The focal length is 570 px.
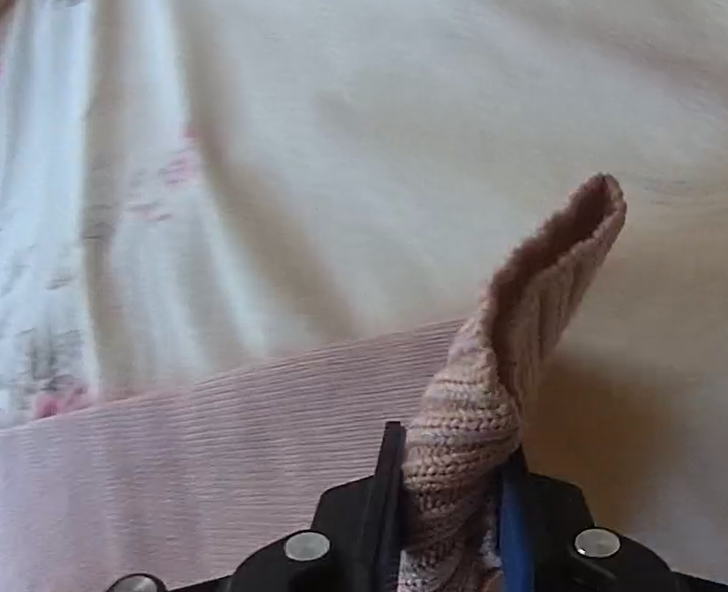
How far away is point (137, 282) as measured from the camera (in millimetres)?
276

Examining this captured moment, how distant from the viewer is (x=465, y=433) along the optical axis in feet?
0.315

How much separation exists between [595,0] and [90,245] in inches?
11.40

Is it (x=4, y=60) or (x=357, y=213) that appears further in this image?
(x=4, y=60)

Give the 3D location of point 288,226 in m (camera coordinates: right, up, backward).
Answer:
(-0.031, 0.028, -0.231)

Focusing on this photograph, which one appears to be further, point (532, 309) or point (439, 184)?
point (439, 184)

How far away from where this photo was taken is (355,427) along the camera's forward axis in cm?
18.7

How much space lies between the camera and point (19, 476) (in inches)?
11.21

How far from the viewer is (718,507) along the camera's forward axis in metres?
0.122

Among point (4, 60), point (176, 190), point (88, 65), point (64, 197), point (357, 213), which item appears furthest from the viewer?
point (4, 60)

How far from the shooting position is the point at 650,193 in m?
0.155

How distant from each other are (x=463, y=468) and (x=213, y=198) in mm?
203

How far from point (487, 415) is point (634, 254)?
8.7 centimetres

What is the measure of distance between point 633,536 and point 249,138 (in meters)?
0.230

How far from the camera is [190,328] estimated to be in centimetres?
24.6

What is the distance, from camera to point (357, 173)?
8.68 inches

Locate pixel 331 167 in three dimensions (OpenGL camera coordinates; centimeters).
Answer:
(-1.4, 5.2, -22.9)

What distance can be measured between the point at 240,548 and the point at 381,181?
0.150 m

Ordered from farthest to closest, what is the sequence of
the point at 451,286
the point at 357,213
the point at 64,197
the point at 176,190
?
1. the point at 64,197
2. the point at 176,190
3. the point at 357,213
4. the point at 451,286

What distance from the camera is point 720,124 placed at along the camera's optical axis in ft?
0.487

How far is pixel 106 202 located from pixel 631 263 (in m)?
0.290

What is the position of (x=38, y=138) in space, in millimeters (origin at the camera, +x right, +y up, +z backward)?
(-296, 136, -436)
